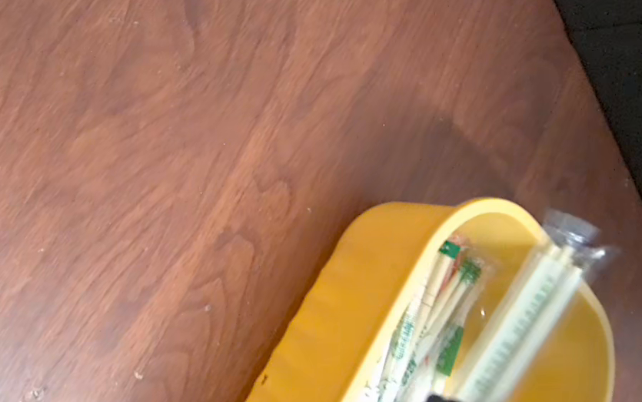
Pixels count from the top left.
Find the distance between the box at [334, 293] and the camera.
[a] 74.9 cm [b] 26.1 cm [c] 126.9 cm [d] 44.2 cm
b
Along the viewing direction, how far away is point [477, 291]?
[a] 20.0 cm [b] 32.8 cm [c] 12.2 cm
b
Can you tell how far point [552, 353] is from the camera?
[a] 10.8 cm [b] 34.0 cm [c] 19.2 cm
b
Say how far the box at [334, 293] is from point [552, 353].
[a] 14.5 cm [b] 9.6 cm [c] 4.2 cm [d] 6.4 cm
a
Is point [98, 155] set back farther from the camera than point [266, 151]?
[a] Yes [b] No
b
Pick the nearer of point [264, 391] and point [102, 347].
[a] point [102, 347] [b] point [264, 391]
a
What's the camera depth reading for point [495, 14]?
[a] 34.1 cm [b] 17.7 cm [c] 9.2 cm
a
